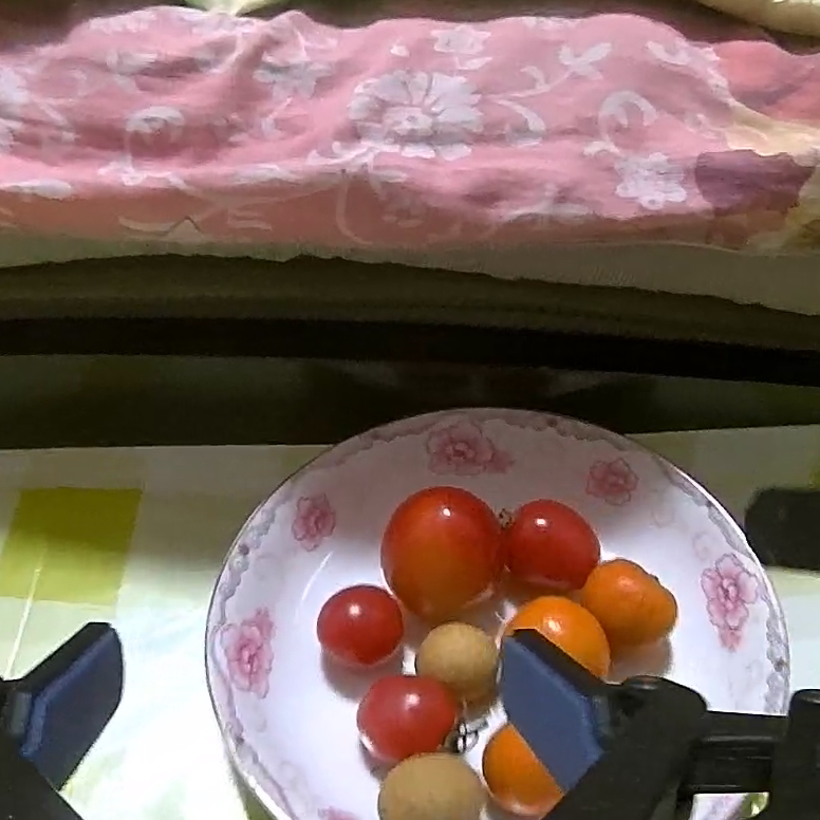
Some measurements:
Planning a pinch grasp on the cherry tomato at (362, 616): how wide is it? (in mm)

Approx. 27mm.

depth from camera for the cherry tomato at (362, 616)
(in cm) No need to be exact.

Approx. 24cm.

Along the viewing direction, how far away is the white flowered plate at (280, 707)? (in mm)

Approx. 234mm.

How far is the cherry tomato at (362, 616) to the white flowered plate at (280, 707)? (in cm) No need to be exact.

Approx. 4cm.

